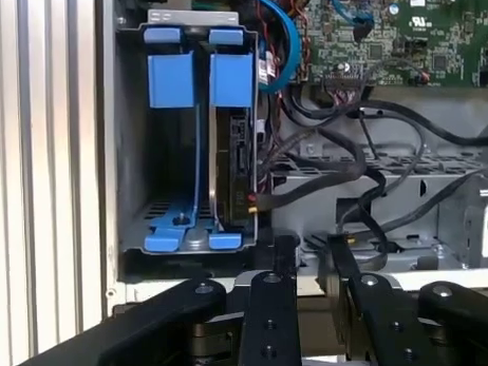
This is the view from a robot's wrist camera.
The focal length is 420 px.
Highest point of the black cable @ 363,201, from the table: 3.4 inches.
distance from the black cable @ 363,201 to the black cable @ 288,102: 4.5 inches.
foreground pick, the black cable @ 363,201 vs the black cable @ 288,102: The black cable @ 363,201.
